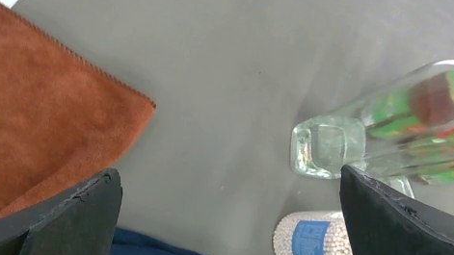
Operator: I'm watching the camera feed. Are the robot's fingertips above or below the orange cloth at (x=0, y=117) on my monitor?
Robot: below
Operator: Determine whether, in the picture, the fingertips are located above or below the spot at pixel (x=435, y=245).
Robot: above
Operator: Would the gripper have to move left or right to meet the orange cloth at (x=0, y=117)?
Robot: left
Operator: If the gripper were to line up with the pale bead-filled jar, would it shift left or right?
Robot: right
